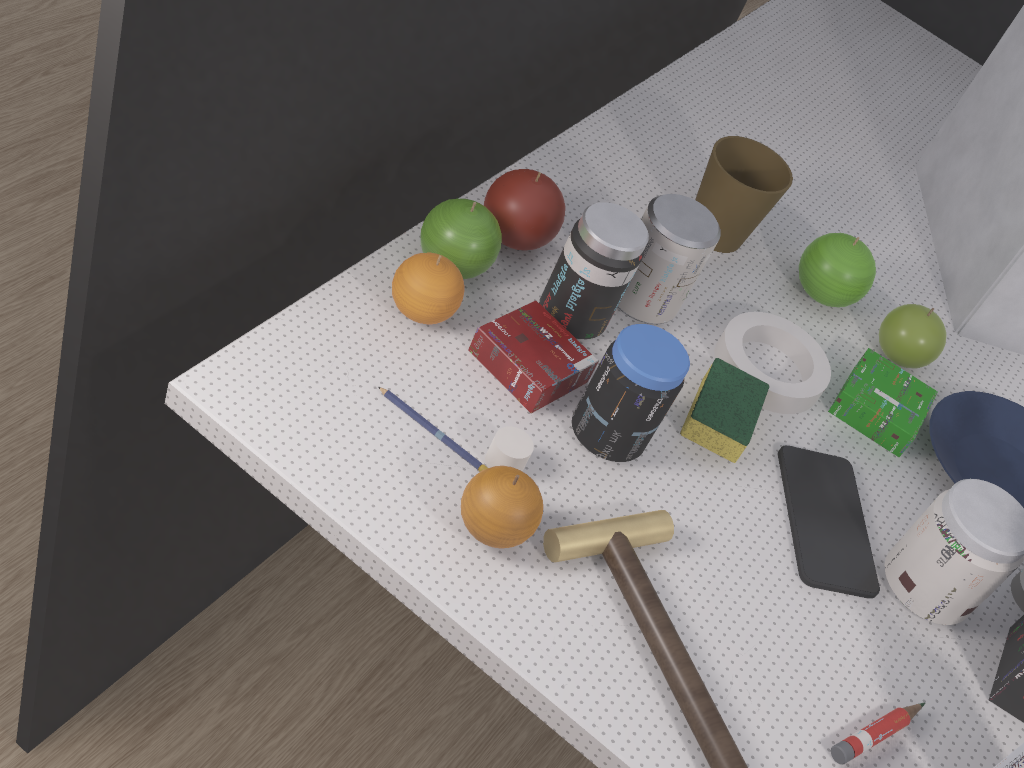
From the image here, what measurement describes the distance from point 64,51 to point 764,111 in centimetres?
144.9

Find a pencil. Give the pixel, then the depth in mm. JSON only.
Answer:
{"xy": [433, 430], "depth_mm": 1126}

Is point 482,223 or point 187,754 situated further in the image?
point 187,754

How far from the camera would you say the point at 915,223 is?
159.2 centimetres

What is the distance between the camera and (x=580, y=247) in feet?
3.929

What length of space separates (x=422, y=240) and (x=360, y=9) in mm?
216

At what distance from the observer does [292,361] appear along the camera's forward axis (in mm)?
1136

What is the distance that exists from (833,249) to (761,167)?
0.121 m

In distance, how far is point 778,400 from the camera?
1.275m

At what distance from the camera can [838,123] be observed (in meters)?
1.691

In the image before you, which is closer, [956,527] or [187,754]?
[956,527]

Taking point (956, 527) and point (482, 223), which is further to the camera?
point (482, 223)

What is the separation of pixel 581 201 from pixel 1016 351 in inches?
20.04

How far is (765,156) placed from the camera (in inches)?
55.84

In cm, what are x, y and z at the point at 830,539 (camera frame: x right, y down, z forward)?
(28.0, 13.7, 118.4)

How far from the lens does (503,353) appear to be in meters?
1.179

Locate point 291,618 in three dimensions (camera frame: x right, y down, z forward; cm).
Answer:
(-30.3, 32.2, 185.2)

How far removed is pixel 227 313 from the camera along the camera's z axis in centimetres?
130.0

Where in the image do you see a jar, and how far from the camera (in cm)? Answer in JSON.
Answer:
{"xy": [957, 552], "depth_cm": 110.5}
